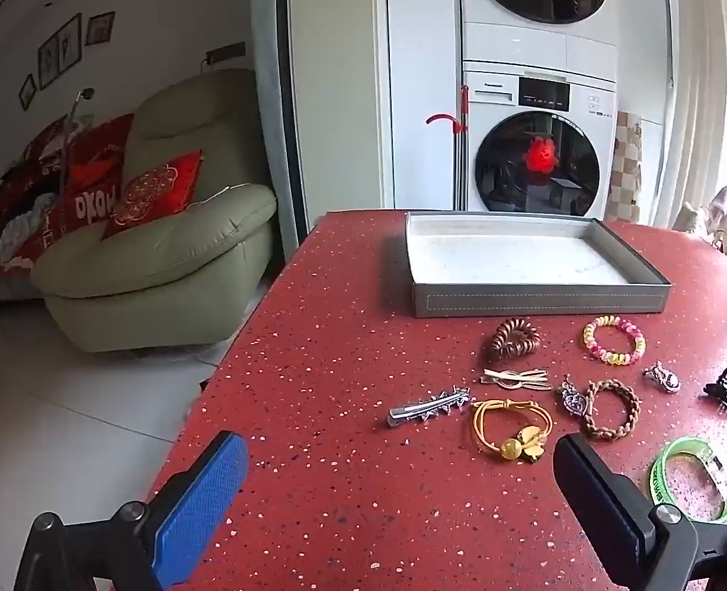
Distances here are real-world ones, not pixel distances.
| d(the spot at (630, 298), the spot at (673, 363)) | 81mm |
| more distant of the spot at (349, 332) / the spot at (237, 466) | the spot at (349, 332) |
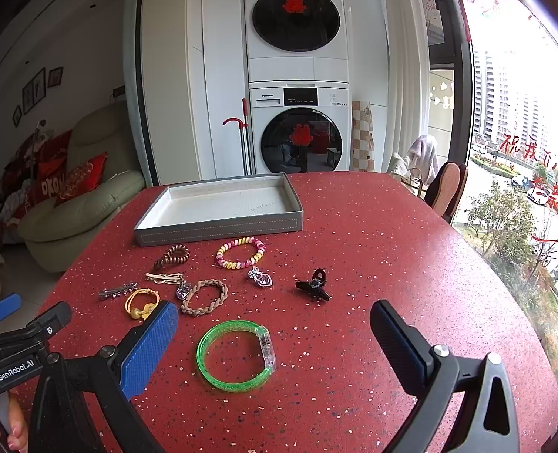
| d(the spot at (265, 427), the spot at (155, 355)) | 123mm |
| more distant of the spot at (155, 355) / the spot at (286, 124) | the spot at (286, 124) |
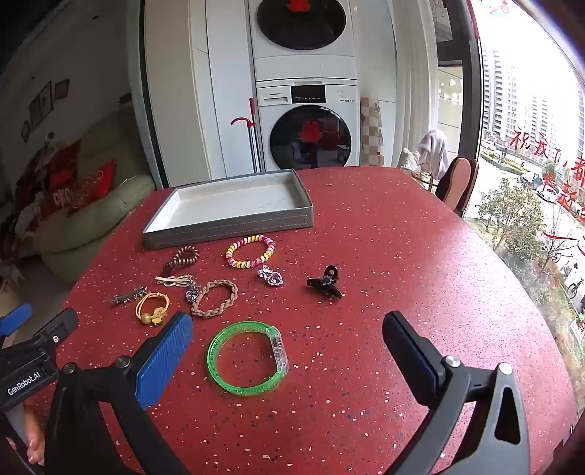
| d(the spot at (339, 253), the spot at (358, 302)) | 87mm |
| more distant of the spot at (339, 253) / the spot at (203, 314) | the spot at (339, 253) |
